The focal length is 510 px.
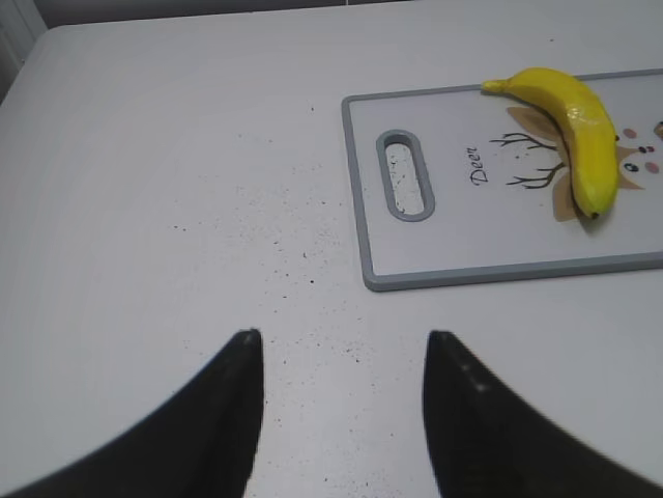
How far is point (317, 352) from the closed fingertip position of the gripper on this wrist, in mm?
245

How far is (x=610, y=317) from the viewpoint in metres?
0.36

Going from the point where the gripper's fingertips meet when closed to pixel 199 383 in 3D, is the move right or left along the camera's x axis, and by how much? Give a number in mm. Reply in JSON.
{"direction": "left", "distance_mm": 27}

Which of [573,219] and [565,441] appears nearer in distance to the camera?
[565,441]

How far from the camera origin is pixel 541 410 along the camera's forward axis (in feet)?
0.27

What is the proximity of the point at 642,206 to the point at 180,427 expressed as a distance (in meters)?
0.43

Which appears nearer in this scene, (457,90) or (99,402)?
(99,402)

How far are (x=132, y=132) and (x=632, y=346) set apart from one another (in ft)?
1.56

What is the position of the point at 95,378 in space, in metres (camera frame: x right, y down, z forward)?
(-0.167, 0.100, 0.357)

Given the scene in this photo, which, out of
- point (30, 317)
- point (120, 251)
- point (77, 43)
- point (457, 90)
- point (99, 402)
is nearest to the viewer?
point (99, 402)

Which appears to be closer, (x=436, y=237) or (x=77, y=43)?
(x=436, y=237)

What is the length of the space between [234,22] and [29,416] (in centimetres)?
48.9

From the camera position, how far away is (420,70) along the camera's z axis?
0.55 meters

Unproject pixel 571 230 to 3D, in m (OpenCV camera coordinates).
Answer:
(0.185, -0.002, 0.401)

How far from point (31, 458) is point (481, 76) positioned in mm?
512

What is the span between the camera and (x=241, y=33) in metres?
0.62

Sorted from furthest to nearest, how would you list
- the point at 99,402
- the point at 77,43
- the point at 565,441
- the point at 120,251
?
the point at 77,43
the point at 120,251
the point at 99,402
the point at 565,441

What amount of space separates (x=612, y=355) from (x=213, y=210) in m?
0.33

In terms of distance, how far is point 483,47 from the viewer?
22.52 inches

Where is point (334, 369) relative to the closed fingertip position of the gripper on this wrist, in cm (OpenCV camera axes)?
(-0.3, 6.1, 23.1)

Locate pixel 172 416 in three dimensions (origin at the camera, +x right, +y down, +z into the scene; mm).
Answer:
(-26, 29, 81)

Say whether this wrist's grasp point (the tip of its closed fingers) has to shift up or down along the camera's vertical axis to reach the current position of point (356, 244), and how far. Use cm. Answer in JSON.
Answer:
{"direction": "up", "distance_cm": 2.4}

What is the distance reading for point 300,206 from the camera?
1.455ft

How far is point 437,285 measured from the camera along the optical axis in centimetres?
38.8

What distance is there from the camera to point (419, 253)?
0.40 m

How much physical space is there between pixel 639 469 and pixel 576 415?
290 millimetres

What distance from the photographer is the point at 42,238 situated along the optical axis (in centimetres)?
43.8
